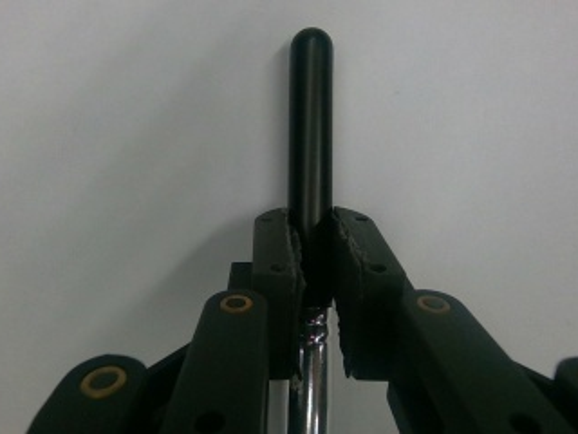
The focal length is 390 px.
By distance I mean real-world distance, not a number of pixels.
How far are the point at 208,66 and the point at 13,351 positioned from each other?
0.321 feet

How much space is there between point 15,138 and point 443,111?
0.406 ft

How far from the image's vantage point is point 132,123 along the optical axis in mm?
111

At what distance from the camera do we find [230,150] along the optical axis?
4.39 inches

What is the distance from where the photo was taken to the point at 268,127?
112 mm

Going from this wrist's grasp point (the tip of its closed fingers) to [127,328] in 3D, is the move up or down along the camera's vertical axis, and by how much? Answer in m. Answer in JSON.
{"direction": "down", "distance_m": 0.024}

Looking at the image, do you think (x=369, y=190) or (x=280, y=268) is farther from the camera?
(x=369, y=190)

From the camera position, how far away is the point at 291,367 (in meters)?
0.07

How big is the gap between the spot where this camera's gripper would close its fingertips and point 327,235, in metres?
0.03

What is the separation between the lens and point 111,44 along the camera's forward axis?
0.11 m

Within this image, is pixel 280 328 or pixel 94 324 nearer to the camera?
pixel 280 328

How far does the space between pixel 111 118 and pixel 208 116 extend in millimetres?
28

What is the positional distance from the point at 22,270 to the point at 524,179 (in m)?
0.14

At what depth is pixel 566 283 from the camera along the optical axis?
4.44 inches

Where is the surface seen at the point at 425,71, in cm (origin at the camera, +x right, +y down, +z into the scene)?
(3.9, -4.2, 11.4)

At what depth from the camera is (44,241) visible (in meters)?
0.11

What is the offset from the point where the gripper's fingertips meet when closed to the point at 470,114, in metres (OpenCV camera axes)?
(0.046, -0.037, 0.000)

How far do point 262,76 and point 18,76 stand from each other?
71 mm

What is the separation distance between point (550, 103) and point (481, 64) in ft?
0.07

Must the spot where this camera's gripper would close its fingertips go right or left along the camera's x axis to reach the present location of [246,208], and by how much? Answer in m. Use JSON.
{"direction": "left", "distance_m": 0.018}

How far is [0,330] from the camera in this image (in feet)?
0.35

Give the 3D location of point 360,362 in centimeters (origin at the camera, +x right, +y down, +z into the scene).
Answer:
(1.3, 2.7, 7.4)

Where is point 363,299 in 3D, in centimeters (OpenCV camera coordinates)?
(1.3, 1.5, 7.0)

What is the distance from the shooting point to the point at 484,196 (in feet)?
0.37

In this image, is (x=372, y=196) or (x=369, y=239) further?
(x=372, y=196)
